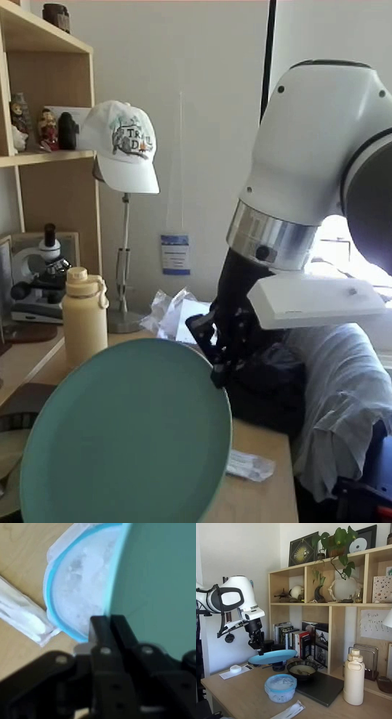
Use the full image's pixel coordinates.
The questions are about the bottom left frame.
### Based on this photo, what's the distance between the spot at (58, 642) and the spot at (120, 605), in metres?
0.330 metres

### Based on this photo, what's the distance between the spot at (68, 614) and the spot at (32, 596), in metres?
0.081 metres

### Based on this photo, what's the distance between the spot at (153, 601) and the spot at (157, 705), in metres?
0.088 metres

